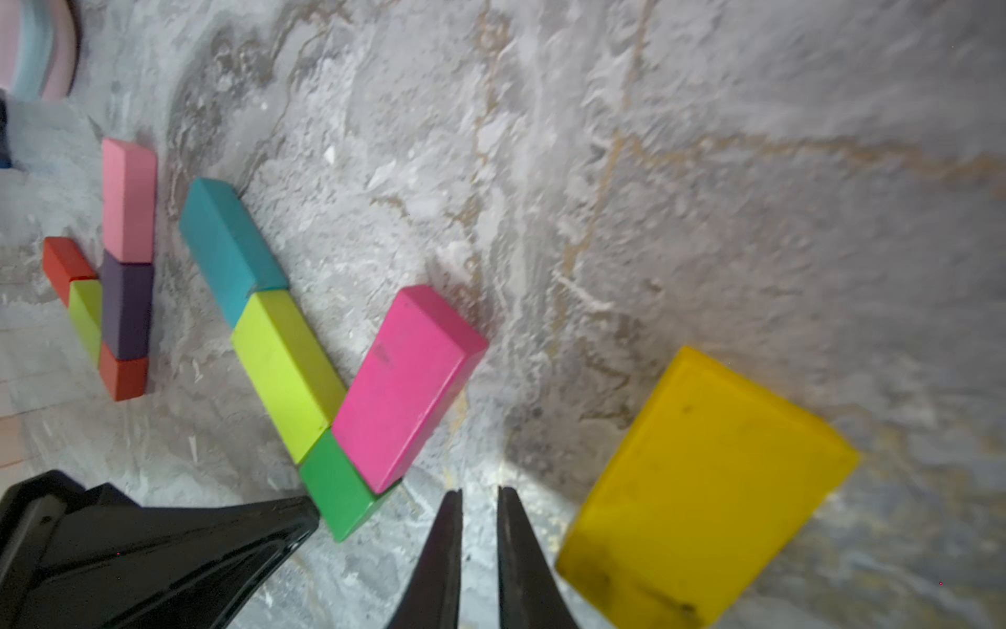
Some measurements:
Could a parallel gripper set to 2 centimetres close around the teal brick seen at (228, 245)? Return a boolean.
False
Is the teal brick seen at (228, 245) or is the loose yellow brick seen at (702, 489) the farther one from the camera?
The teal brick is further.
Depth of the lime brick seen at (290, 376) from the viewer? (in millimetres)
About 135 millimetres.
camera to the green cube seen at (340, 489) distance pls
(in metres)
Roughly 0.127 metres.
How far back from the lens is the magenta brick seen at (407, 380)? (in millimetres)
I'd say 106 millimetres.
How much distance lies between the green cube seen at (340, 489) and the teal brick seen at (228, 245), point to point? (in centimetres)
Somewhere around 10.4 centimetres.
